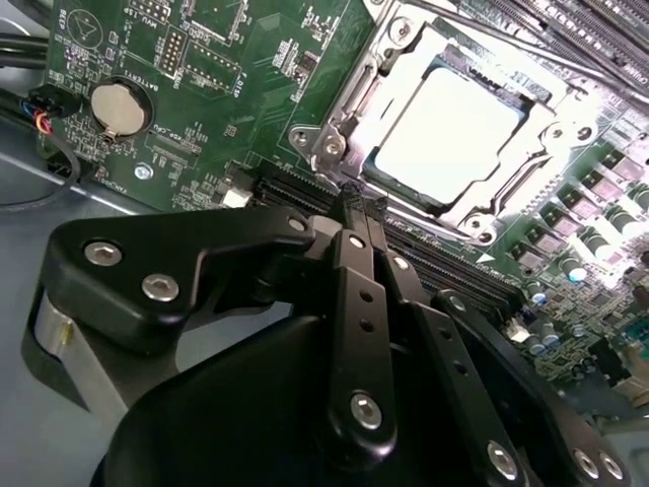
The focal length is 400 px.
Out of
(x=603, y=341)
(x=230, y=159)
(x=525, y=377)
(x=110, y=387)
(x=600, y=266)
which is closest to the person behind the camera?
(x=110, y=387)

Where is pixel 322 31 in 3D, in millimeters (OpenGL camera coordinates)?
(0, 72, -138)

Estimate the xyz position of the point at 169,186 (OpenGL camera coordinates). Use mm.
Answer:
(-67, 24, -175)

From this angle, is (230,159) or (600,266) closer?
(230,159)

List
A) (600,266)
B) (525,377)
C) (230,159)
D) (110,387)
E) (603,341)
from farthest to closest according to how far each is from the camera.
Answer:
(603,341) > (600,266) > (230,159) > (525,377) > (110,387)

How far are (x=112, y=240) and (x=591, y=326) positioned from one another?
9.08 inches

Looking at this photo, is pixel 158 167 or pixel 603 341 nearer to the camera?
pixel 158 167

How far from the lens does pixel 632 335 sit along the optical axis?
209 mm

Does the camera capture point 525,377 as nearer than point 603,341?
Yes

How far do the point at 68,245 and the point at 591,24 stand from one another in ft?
0.534

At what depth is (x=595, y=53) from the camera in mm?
136

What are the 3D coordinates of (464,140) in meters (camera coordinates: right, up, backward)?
(0.053, 0.038, -0.149)

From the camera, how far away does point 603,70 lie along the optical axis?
139 mm

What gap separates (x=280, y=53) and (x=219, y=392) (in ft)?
0.395

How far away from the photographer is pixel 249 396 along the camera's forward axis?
0.065 metres

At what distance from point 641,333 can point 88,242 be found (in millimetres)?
250

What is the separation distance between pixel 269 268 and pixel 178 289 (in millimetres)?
34

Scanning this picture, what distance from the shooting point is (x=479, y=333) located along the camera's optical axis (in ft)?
0.351

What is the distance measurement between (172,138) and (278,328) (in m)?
0.113

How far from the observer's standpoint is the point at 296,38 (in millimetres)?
139

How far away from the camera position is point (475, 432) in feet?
0.219

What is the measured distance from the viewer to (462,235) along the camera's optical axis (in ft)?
0.584

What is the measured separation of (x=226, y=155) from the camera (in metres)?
0.166
